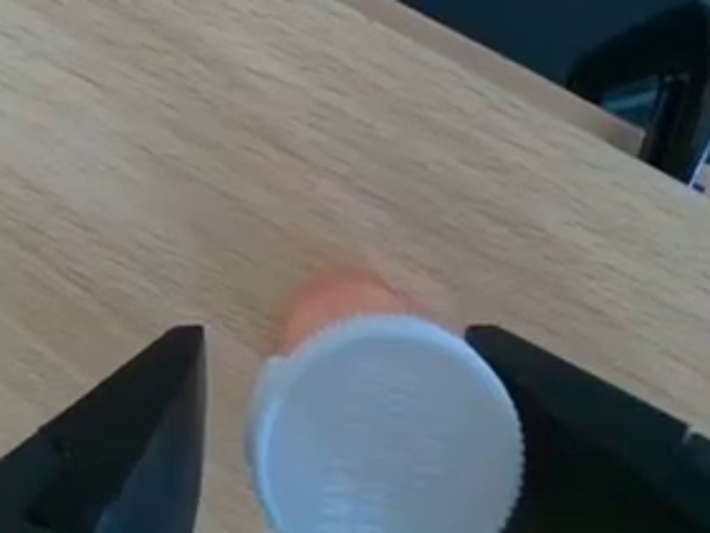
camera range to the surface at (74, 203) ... 13.6 centimetres
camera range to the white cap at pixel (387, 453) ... 8.1 centimetres
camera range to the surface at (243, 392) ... 14.2 centimetres
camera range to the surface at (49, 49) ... 13.3 centimetres
